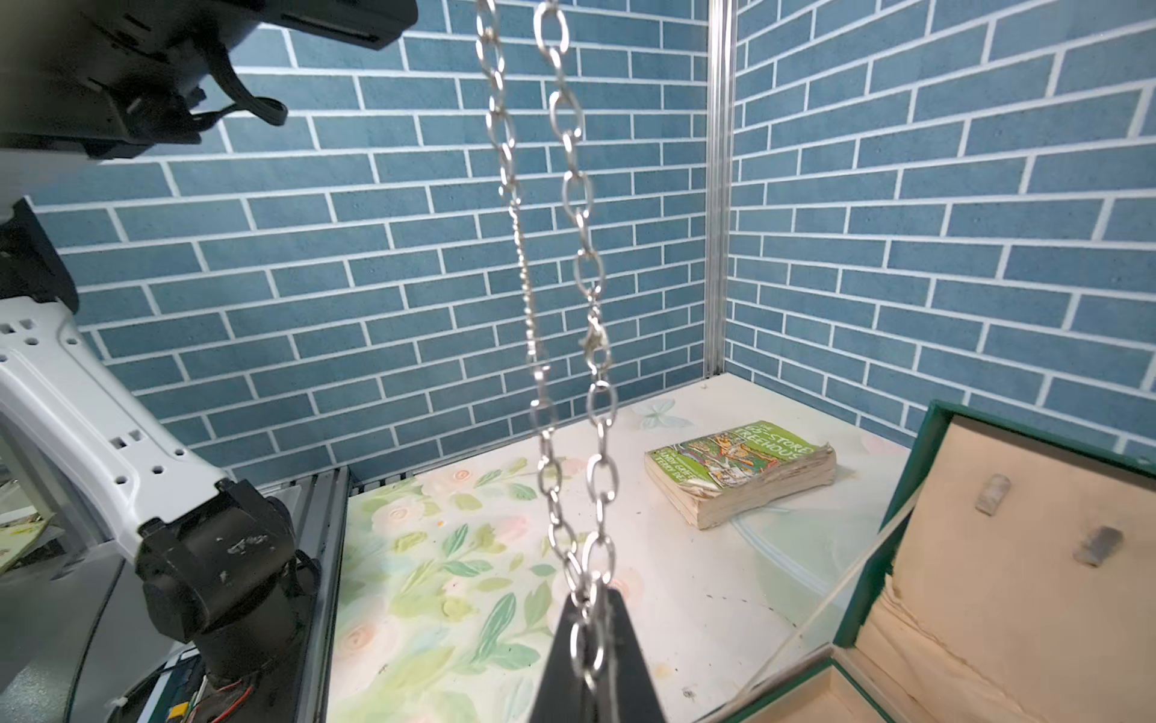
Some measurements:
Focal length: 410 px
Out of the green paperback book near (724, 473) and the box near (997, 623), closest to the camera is the box.
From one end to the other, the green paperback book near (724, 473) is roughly 0.22 meters.
